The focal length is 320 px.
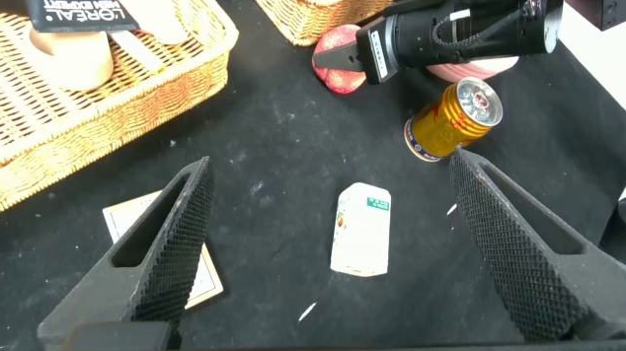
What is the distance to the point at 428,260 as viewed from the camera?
349 mm

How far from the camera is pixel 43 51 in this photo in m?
0.247

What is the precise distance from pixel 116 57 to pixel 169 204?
0.902 ft

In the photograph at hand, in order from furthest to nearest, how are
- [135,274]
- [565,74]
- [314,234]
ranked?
[565,74] → [314,234] → [135,274]

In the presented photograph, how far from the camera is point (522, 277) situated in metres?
0.085

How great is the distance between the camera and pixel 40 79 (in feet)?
0.882

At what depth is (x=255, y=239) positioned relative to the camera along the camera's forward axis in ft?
0.964

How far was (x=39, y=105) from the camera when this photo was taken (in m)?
0.261

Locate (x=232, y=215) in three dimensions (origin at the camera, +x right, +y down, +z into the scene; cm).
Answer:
(-7.5, 3.7, 29.4)

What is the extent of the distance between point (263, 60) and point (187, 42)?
0.084m

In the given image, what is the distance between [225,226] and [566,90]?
627 millimetres

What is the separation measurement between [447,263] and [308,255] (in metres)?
0.163

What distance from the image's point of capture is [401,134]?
402mm

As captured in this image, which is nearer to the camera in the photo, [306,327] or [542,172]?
[306,327]

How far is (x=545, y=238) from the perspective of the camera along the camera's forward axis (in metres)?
0.087

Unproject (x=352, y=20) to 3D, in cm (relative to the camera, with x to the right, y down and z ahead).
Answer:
(5.2, -21.0, 42.9)

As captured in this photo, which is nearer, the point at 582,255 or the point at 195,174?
the point at 582,255

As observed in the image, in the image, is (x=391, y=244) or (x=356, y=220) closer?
(x=356, y=220)

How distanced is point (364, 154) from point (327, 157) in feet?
0.159

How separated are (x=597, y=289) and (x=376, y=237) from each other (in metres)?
0.224

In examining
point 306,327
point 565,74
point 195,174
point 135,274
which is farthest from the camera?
point 565,74

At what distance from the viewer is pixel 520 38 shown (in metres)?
0.219

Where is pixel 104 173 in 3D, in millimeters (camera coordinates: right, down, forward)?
(-179, -2, 268)
